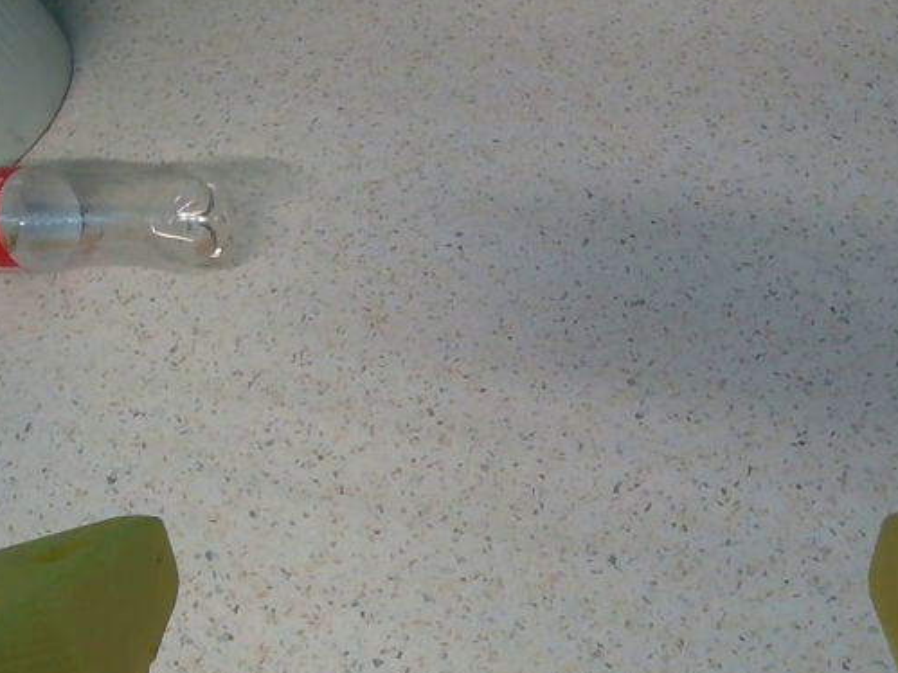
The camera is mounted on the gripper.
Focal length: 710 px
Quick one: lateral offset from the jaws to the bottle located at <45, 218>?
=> Left by 10.0in.
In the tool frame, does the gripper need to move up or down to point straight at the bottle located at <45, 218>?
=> Down.
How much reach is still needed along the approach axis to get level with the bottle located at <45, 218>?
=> 11.3in.
